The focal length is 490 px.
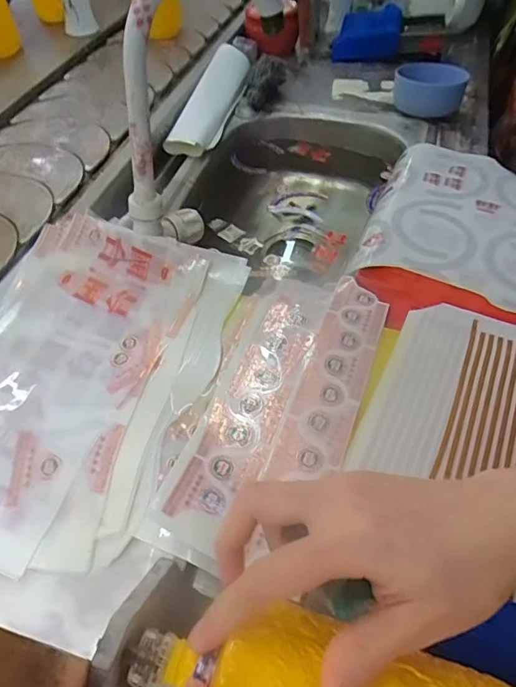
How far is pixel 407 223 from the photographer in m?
0.61

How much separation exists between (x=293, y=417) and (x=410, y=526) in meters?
0.22

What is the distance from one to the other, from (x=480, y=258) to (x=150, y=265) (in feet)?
1.23

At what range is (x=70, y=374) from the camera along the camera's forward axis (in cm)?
45.5

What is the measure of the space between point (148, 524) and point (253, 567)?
0.573ft

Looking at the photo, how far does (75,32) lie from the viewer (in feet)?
3.00

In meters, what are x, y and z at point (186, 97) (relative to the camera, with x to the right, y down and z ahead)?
(-0.109, -0.377, 0.751)

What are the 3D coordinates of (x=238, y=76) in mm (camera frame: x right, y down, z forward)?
(-33, -455, 836)

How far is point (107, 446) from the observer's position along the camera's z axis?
15.98 inches

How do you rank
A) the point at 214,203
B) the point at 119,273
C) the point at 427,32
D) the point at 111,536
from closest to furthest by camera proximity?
1. the point at 111,536
2. the point at 119,273
3. the point at 214,203
4. the point at 427,32

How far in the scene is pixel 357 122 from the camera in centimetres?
81.7

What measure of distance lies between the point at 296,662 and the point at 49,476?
0.26 metres

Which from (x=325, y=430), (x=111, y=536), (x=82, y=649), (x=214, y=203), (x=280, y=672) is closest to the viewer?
(x=280, y=672)

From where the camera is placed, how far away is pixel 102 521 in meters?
0.38

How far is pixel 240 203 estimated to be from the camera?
801 millimetres

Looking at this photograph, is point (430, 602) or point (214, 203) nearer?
point (430, 602)

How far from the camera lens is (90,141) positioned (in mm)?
706

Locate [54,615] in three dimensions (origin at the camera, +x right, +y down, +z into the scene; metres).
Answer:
(-0.145, 0.193, 0.349)

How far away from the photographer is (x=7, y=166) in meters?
0.66

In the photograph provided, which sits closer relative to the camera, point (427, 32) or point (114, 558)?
point (114, 558)

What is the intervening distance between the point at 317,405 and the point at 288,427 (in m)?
0.03

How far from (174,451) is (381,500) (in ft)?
0.74

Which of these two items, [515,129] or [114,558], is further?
[515,129]
